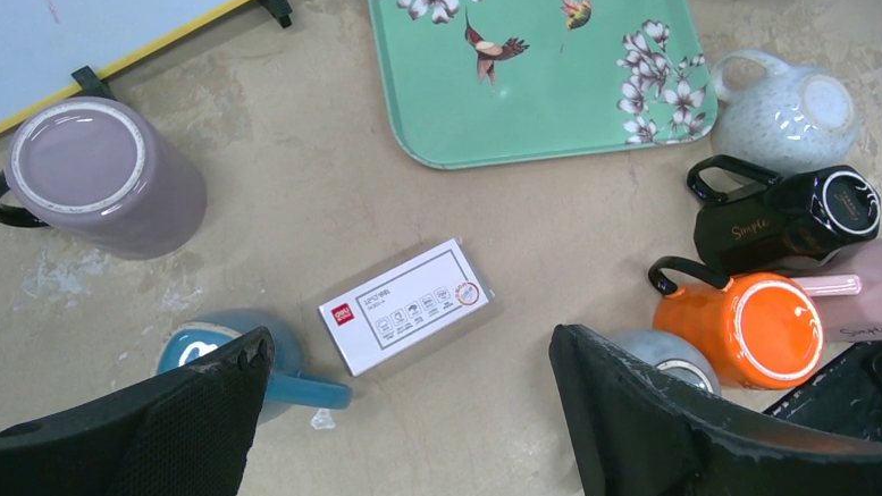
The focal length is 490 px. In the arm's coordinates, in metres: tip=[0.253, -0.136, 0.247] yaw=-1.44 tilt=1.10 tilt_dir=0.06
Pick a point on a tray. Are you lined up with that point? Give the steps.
Tray: at (531, 74)
Where the gripper would land if it went straight down: (391, 365)
Error right in the image ≈ 0.118 m
Error up in the image ≈ 0.258 m
Image right, in the arm's axes = (cos(yaw), sin(yaw)) = (cos(-1.44), sin(-1.44)) = (0.130, -0.991)
Image up, in the arm's axes = (-sin(yaw), cos(yaw)) = (0.991, 0.130)
Move = error right * image right + error up * image up = 0.118 * (0.130, -0.991) + 0.258 * (0.991, 0.130) = (0.271, -0.083) m
Target = tip + move = (0.253, -0.136) + (0.271, -0.083) = (0.524, -0.219) m
Length of the move = sqrt(0.271^2 + (-0.083)^2) = 0.283 m
Lined up (within 0.02 m)? 0.283 >= 0.02, so no
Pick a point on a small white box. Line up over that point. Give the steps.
Small white box: at (428, 292)
Where the gripper would land if it went straight down: (391, 365)
Error right in the image ≈ 0.024 m
Error up in the image ≈ 0.050 m
Image right, in the arm's axes = (cos(yaw), sin(yaw)) = (cos(-1.44), sin(-1.44)) = (0.130, -0.991)
Image up, in the arm's axes = (-sin(yaw), cos(yaw)) = (0.991, 0.130)
Move = error right * image right + error up * image up = 0.024 * (0.130, -0.991) + 0.050 * (0.991, 0.130) = (0.053, -0.017) m
Target = tip + move = (0.253, -0.136) + (0.053, -0.017) = (0.306, -0.153) m
Length of the move = sqrt(0.053^2 + (-0.017)^2) = 0.056 m
Lined up to begin with (within 0.02 m)? 0.056 >= 0.02, so no
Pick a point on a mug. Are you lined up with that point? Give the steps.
Mug: at (105, 184)
Where the gripper would land if it went straight down: (391, 365)
Error right in the image ≈ -0.174 m
Error up in the image ≈ 0.097 m
Image right, in the arm's axes = (cos(yaw), sin(yaw)) = (cos(-1.44), sin(-1.44)) = (0.130, -0.991)
Image up, in the arm's axes = (-sin(yaw), cos(yaw)) = (0.991, 0.130)
Move = error right * image right + error up * image up = -0.174 * (0.130, -0.991) + 0.097 * (0.991, 0.130) = (0.074, 0.185) m
Target = tip + move = (0.253, -0.136) + (0.074, 0.185) = (0.327, 0.049) m
Length of the move = sqrt(0.074^2 + 0.185^2) = 0.199 m
Lined up (within 0.02 m)? 0.199 >= 0.02, so no
